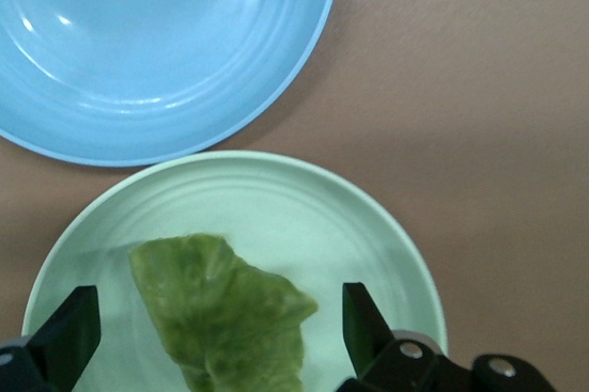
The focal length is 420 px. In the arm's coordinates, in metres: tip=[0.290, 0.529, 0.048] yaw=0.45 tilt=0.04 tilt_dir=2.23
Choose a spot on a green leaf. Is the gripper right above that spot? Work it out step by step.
Green leaf: at (227, 316)
Spot straight below the gripper: (227, 254)
Error right in the image ≈ -0.001 m
Error up in the image ≈ -0.029 m
Image right, in the arm's axes = (cos(yaw), sin(yaw)) = (cos(0.45), sin(0.45)) = (0.900, 0.435)
Image up, in the arm's axes = (-sin(yaw), cos(yaw)) = (-0.435, 0.900)
Move = error right · image right + error up · image up = -0.001 · (0.900, 0.435) + (-0.029) · (-0.435, 0.900) = (0.012, -0.027) m
New position = tip + move = (0.290, 0.529) + (0.012, -0.027) = (0.302, 0.502) m
Distance to move = √(0.012² + (-0.027)²) = 0.030 m
Lined up (within 0.02 m)? 0.030 ≥ 0.02, so no
